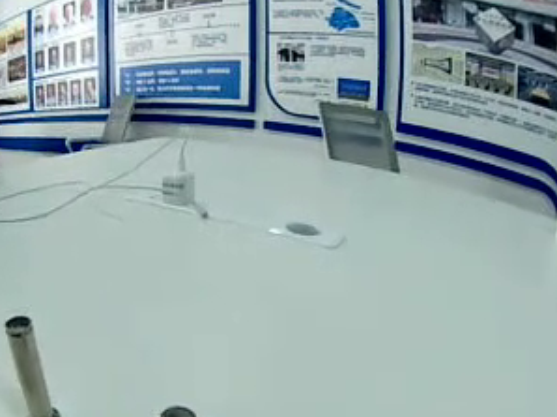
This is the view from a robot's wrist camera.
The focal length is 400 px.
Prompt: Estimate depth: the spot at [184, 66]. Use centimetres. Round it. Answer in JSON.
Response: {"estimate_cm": 245}

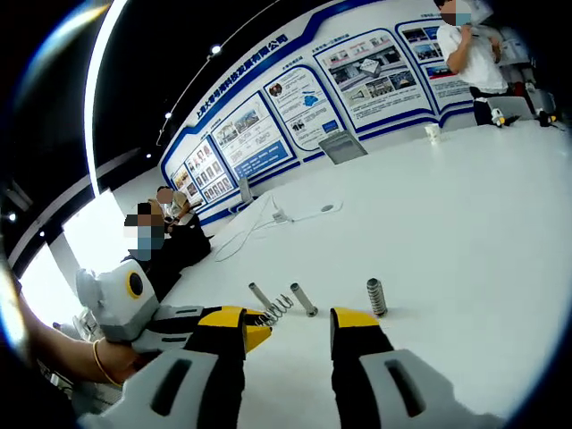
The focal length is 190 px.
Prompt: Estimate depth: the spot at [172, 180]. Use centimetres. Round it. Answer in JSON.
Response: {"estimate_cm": 395}

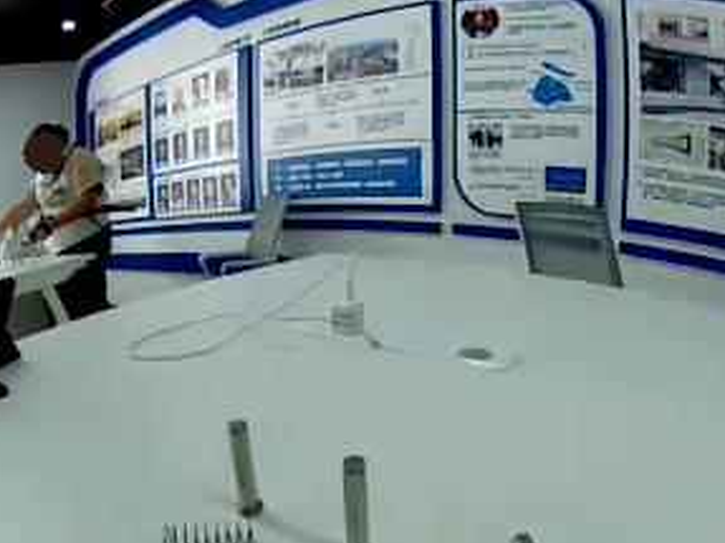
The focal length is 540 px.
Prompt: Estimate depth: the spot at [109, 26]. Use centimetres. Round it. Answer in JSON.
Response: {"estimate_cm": 389}

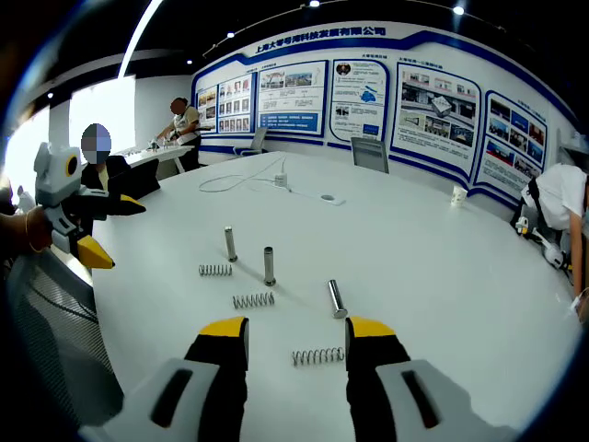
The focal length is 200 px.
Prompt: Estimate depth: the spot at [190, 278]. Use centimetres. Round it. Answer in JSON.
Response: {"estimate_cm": 25}

